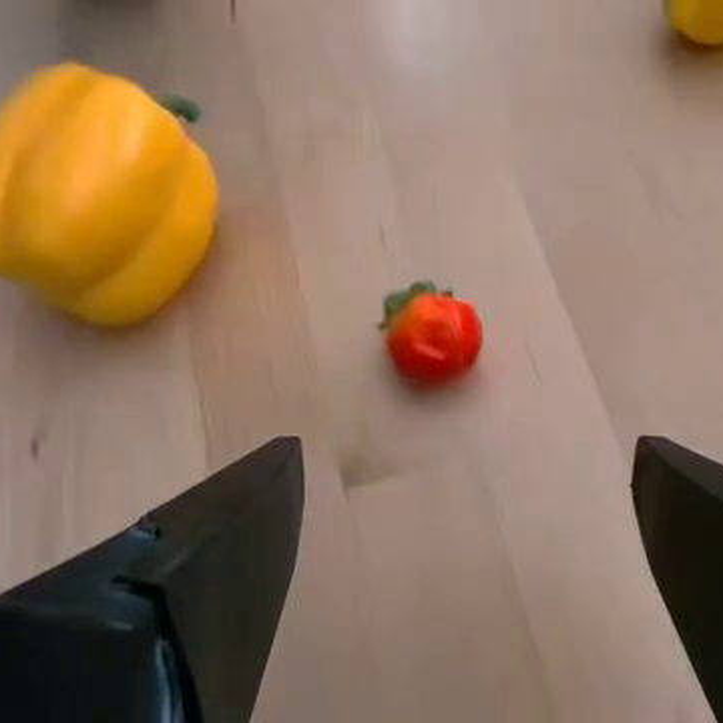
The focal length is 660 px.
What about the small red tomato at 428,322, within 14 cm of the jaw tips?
yes

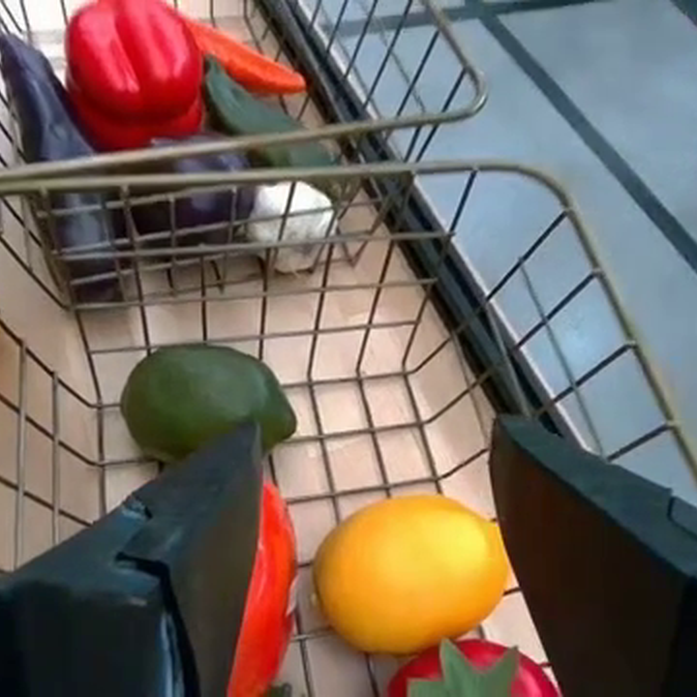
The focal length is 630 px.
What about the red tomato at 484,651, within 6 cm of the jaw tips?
no

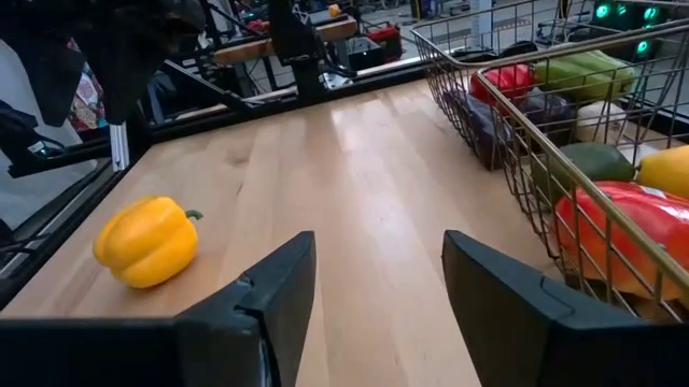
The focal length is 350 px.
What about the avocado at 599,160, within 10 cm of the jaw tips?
no

